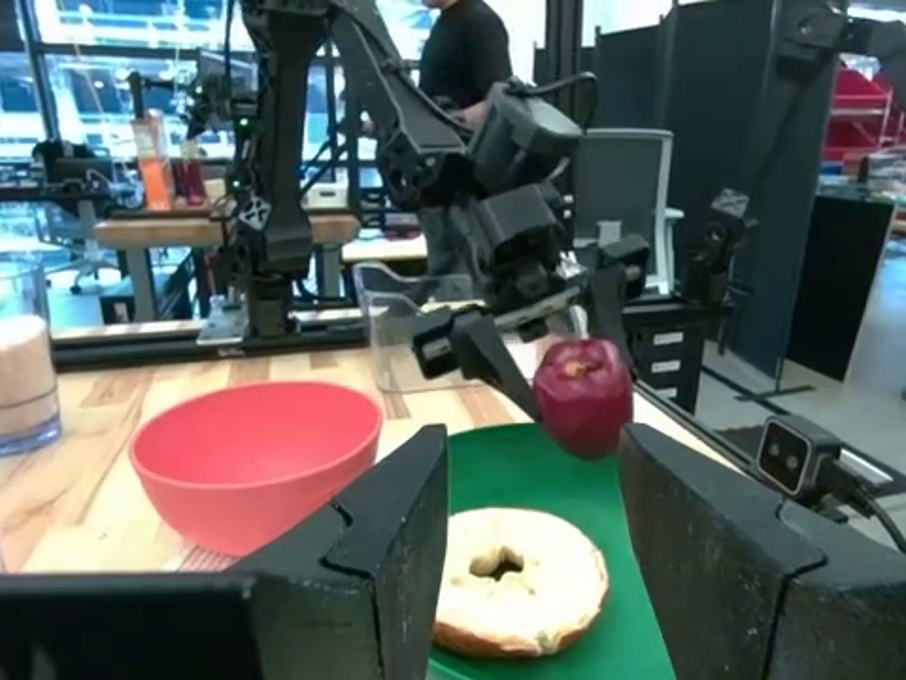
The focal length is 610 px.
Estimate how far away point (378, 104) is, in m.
0.525
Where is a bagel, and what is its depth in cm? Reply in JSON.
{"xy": [518, 614], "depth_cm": 29.2}
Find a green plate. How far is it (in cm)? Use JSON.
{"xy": [514, 471], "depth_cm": 44.4}
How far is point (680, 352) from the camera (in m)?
0.903
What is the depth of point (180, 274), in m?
2.451
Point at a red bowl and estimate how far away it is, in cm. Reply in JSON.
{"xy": [244, 456], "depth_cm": 43.3}
